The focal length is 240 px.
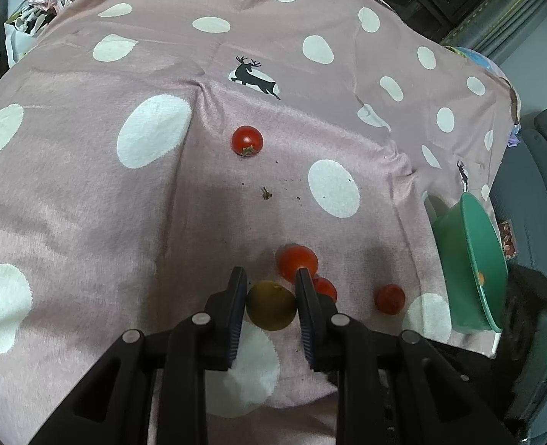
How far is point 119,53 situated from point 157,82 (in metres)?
0.105

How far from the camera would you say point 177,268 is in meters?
0.138

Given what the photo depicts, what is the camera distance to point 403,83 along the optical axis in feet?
1.385

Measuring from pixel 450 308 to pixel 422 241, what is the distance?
9.0 centimetres

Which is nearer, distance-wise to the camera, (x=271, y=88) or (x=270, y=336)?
(x=270, y=336)

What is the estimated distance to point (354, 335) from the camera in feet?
0.224

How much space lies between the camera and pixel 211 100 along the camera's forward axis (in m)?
0.182

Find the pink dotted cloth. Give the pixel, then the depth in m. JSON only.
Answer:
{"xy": [81, 195], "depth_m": 0.127}

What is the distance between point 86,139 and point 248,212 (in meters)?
0.155

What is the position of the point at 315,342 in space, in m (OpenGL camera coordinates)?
(0.014, -0.041, -0.071)

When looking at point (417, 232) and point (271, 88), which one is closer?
point (417, 232)

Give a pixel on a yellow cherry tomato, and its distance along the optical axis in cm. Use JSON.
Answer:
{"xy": [270, 304], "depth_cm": 11.1}

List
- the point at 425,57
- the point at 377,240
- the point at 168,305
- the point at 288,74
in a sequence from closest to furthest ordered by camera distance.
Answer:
1. the point at 168,305
2. the point at 377,240
3. the point at 288,74
4. the point at 425,57

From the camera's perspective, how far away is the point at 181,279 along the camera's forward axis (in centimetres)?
13.9

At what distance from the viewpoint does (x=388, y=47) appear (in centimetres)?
38.5

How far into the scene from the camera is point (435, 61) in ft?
1.322

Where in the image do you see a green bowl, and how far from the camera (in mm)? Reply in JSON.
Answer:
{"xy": [468, 268], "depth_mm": 179}

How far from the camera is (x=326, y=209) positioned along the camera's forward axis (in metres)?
0.220

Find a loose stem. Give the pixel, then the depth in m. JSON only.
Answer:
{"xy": [265, 194], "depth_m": 0.195}

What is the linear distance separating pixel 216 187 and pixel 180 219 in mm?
45

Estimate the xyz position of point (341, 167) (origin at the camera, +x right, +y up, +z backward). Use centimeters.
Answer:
(7.8, 6.3, -25.7)
